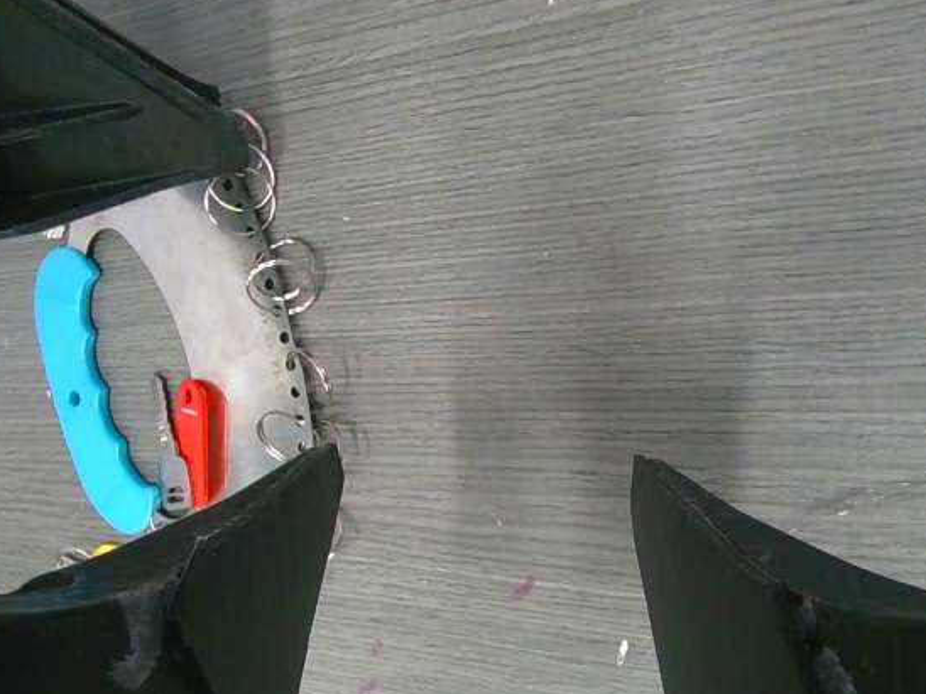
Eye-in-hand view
Compared with panning right, does panning the camera left carry more or less chance of the tag @ [78, 385] blocking the middle of the view?
a. more
b. less
=> a
Would the red key @ [198, 434] get closer to the centre if the camera's view shifted right?
a. no
b. yes
=> a
